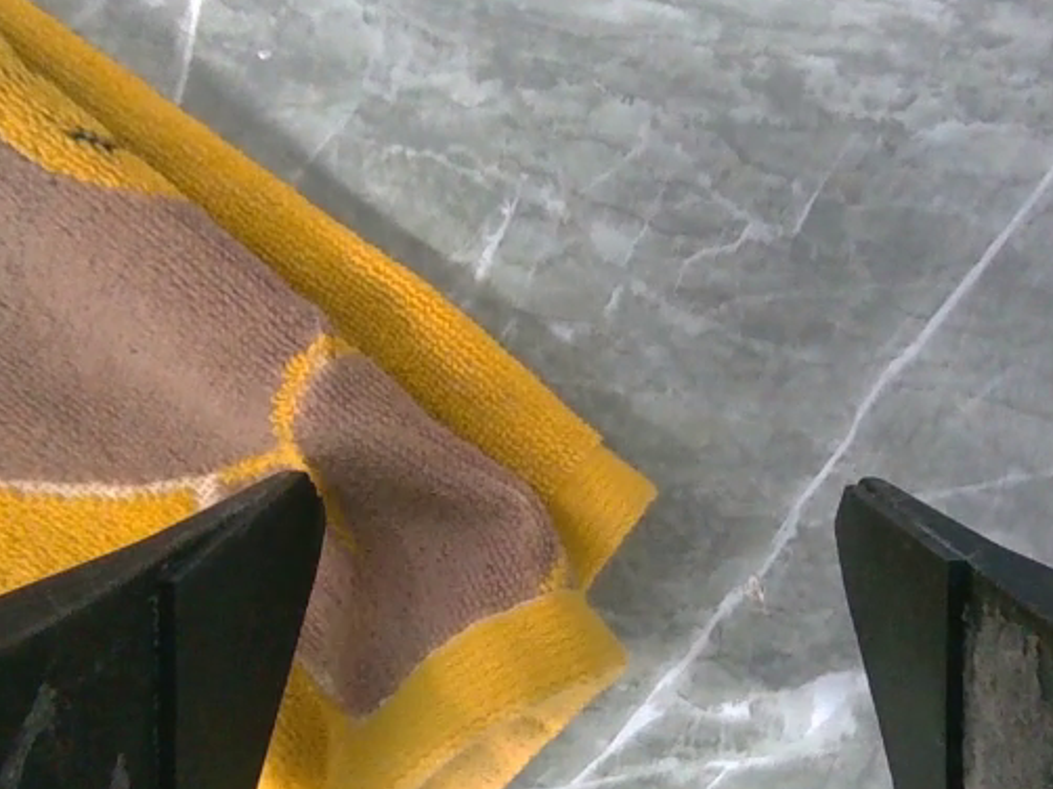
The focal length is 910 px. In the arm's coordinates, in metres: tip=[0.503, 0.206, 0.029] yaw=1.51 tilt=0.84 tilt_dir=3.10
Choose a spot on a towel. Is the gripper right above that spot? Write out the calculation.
Towel: pixel (49, 326)
Where the gripper would land: (581, 488)
Gap right in the picture ≈ -0.088 m
Gap up in the picture ≈ 0.029 m
Picture right, in the arm's axes = (cos(yaw), sin(yaw)) = (cos(1.51), sin(1.51)) = (0.061, 0.998)
Picture up, in the arm's axes = (-sin(yaw), cos(yaw)) = (-0.998, 0.061)
Move = gap right · picture right + gap up · picture up = -0.088 · (0.061, 0.998) + 0.029 · (-0.998, 0.061) = (-0.034, -0.086) m
New position = tip + move = (0.503, 0.206) + (-0.034, -0.086) = (0.469, 0.120) m
Length of the move = √((-0.034)² + (-0.086)²) = 0.092 m
Lined up (within 0.02 m)? 0.092 ≥ 0.02, so no
